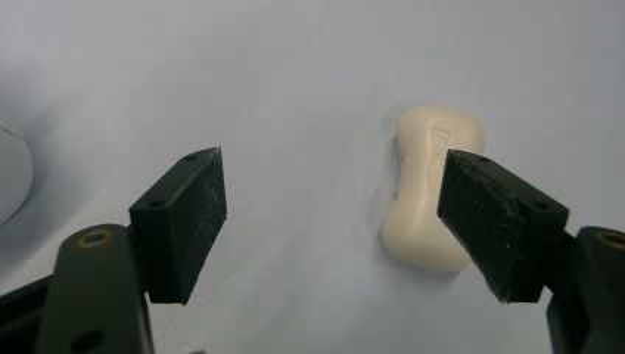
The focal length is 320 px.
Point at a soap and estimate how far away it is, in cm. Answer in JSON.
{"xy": [431, 193], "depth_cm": 16.7}
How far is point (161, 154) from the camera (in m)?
0.20
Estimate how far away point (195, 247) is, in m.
0.09
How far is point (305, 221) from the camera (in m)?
0.19
